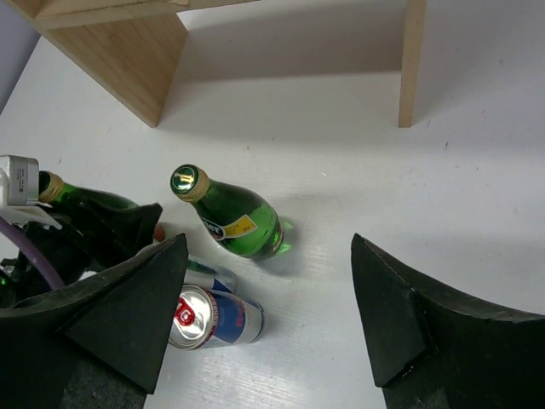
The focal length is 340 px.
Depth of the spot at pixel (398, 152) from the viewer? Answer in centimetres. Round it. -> about 41 centimetres
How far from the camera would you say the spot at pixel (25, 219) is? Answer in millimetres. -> about 284 millimetres
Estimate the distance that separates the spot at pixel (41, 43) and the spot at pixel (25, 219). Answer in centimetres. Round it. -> about 65 centimetres
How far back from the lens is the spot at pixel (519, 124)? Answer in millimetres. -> about 377 millimetres
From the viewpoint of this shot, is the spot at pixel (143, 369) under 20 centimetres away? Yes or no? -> yes
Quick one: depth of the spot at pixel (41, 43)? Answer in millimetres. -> about 726 millimetres
